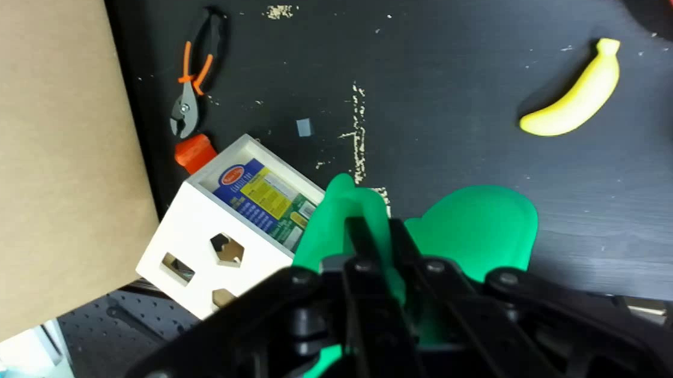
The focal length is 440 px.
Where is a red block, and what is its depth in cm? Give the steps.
Location: (196, 153)
Edges: (178, 164), (209, 140)
Span in the image = sqrt((209 - 178)^2 + (164 - 140)^2) = 39 px
Real span ≈ 4.9 cm
Distance from the camera = focal length * real span / span in the image = 440 * 4.9 / 39 = 55.3 cm
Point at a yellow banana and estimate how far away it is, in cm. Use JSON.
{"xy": [577, 99], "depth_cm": 38.7}
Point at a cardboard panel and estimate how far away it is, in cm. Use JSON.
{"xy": [25, 132], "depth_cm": 43.9}
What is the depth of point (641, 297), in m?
0.472
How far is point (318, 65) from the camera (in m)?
0.467
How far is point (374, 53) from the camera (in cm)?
44.4
